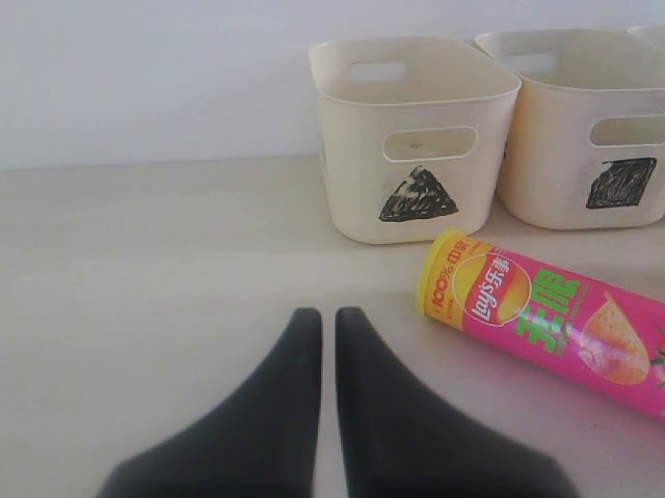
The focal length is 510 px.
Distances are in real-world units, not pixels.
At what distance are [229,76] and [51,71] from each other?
0.21 m

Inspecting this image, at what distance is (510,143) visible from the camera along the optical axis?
48.9cm

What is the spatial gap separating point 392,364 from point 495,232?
44.3cm

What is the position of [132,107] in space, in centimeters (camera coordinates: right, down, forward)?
(-24.7, -14.8, 64.1)

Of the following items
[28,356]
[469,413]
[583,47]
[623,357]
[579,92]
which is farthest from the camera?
[583,47]

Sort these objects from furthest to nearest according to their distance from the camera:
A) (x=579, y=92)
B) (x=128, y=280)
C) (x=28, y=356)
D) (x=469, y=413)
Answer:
(x=128, y=280) → (x=579, y=92) → (x=28, y=356) → (x=469, y=413)

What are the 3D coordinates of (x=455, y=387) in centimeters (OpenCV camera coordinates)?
(8.4, 10.8, 34.4)

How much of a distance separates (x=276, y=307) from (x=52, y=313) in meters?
0.18

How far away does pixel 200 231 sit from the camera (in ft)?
1.72

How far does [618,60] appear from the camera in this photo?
1.913 ft

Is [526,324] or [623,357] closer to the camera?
[623,357]

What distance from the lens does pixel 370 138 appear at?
1.375 ft

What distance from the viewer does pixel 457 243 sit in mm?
369

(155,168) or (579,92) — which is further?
(155,168)

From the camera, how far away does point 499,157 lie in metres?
0.46

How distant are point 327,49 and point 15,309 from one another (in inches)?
16.47

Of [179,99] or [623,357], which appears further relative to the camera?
[179,99]

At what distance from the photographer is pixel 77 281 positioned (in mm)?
457

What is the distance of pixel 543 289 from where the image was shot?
32.9 cm

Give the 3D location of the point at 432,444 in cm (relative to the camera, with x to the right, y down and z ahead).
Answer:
(1.2, 2.6, 6.1)

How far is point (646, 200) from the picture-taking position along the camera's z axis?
475mm

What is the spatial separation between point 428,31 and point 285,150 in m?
0.23

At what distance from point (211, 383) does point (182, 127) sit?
1.322 feet
